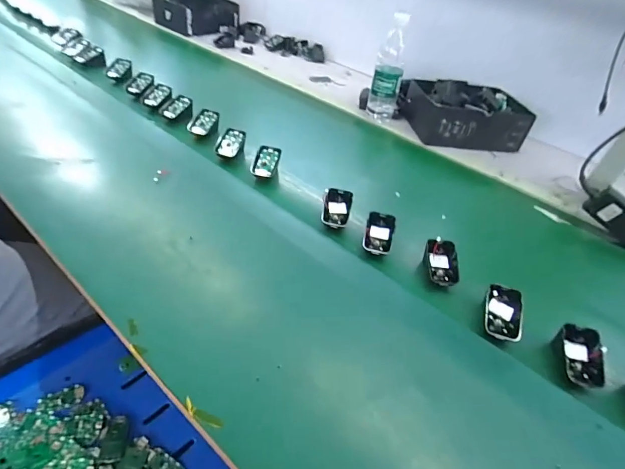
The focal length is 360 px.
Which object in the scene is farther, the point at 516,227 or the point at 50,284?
the point at 516,227

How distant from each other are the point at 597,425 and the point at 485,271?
0.518 meters

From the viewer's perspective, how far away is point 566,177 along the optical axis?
0.719 metres

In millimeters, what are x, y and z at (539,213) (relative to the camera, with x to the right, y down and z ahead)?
(463, -43, 731)

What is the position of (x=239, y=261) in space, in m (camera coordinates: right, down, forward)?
(-0.121, 0.045, 0.593)

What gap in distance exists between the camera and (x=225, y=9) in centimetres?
130.9

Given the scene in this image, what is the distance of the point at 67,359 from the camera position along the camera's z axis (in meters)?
0.587

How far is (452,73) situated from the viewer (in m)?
1.010

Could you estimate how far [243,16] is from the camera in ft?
4.323

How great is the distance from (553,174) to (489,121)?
172 millimetres

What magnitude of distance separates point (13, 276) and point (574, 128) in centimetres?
101.6

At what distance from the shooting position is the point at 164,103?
79.3cm

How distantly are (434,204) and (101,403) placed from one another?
2.905 feet

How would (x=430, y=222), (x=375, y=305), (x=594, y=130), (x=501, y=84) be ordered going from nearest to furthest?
(x=375, y=305) < (x=594, y=130) < (x=501, y=84) < (x=430, y=222)

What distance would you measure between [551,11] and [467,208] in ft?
1.525

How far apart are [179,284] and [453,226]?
721 millimetres

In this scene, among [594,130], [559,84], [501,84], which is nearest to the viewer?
[594,130]

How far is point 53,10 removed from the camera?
1.541m

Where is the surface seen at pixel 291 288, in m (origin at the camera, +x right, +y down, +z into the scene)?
(-0.033, 0.087, 0.574)

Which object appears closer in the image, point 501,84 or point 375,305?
point 375,305

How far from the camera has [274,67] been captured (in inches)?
44.10

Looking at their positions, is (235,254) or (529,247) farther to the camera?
(529,247)

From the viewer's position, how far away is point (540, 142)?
2.616 ft
